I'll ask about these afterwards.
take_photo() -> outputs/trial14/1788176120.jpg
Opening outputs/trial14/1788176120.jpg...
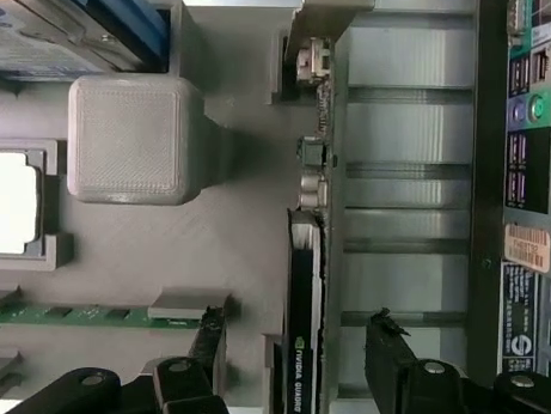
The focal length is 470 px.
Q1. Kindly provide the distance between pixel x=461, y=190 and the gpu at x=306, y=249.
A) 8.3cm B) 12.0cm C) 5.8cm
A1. B

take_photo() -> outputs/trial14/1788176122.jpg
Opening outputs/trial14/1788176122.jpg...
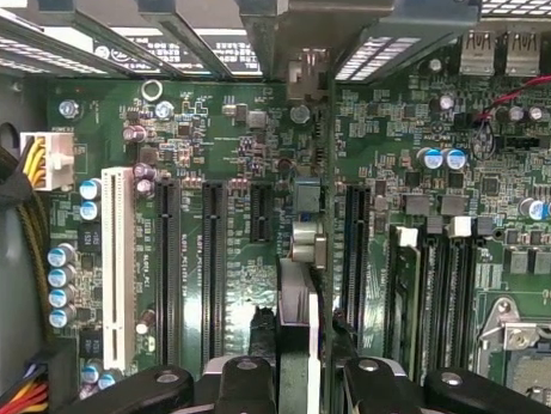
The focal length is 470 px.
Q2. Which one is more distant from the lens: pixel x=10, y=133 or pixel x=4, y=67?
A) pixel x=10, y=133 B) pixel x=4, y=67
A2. A

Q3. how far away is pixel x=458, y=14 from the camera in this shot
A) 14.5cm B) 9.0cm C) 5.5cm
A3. B

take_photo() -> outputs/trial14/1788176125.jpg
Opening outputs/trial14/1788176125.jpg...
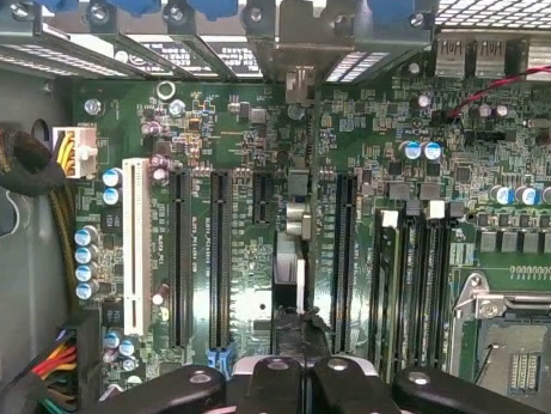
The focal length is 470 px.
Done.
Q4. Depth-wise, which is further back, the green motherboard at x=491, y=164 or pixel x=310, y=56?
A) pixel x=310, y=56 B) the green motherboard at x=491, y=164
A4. B

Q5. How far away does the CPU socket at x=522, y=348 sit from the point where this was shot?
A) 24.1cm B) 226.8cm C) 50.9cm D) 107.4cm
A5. A

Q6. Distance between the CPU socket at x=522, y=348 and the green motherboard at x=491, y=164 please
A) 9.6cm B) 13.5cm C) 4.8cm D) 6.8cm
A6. A

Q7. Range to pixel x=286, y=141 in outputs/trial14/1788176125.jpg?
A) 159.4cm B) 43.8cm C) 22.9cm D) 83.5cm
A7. C

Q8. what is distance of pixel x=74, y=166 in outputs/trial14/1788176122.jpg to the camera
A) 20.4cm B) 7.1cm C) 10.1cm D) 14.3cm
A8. A

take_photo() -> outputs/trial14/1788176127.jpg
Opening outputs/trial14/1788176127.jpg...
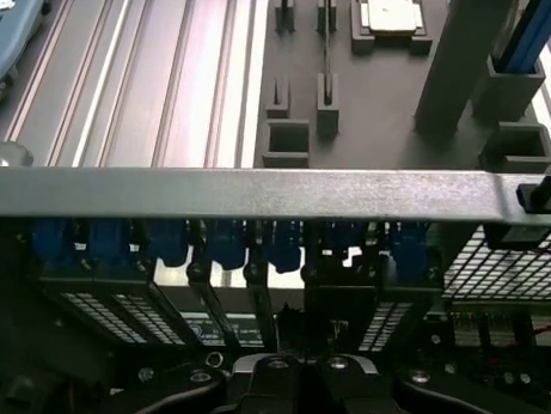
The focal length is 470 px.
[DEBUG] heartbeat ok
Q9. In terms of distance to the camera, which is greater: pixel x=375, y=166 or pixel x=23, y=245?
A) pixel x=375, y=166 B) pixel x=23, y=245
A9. A

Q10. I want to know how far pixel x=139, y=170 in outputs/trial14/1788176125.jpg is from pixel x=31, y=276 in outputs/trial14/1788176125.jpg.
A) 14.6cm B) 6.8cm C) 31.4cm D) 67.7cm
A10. B

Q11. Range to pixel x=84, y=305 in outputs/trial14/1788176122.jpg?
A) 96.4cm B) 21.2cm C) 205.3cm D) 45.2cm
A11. B

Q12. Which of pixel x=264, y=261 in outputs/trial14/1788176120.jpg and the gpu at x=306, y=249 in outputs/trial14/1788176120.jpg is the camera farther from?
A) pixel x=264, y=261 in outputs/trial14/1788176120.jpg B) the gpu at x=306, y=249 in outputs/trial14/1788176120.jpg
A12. A

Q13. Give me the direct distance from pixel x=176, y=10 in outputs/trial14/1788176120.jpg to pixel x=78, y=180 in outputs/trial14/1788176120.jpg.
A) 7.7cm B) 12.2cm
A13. B

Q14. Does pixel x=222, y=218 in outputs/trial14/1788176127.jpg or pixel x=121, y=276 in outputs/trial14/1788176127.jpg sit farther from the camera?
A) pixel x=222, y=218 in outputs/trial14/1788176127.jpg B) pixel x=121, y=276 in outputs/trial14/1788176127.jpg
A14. B

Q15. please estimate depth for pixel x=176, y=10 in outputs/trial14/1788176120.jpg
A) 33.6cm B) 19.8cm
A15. B

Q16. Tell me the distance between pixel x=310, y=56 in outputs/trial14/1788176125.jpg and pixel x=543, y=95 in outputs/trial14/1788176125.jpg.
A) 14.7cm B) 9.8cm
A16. A

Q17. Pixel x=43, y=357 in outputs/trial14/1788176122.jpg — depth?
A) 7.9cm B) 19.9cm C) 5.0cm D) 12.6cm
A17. B

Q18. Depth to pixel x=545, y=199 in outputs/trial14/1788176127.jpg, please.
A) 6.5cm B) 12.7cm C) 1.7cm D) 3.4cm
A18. B

